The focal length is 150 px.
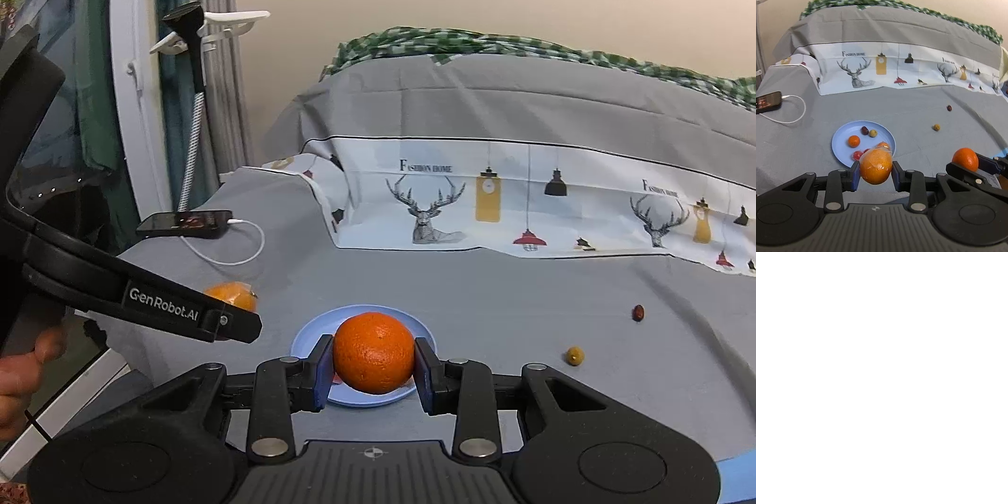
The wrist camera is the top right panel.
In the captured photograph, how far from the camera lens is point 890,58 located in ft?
2.479

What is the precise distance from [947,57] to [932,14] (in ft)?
1.048

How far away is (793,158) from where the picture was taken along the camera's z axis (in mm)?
283

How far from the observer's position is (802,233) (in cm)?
3.7

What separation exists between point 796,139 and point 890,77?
0.633m

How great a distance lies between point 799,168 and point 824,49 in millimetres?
608

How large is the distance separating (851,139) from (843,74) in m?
0.443

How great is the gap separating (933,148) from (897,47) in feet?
1.893

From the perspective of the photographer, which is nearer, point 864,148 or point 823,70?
point 864,148

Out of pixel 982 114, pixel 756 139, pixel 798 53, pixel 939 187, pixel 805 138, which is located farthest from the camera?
pixel 982 114

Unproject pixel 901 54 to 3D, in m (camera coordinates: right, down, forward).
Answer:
(0.115, -0.410, 0.751)

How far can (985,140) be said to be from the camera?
54.7 cm

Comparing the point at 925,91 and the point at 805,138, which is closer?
the point at 805,138

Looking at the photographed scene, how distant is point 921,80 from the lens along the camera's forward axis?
838 millimetres

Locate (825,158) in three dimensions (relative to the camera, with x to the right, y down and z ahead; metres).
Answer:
(-0.161, 0.092, 0.385)

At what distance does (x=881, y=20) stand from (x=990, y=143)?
0.838 metres

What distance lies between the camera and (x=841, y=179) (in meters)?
0.095

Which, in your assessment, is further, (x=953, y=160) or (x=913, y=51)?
(x=913, y=51)

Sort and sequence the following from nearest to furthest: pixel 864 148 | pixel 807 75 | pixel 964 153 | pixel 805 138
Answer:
pixel 964 153
pixel 805 138
pixel 864 148
pixel 807 75

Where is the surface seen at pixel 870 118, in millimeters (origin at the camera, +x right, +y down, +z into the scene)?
(-43, -30, 564)

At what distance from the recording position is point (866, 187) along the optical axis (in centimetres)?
36.2

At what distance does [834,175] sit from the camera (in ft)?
0.302

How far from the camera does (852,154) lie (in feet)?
1.393
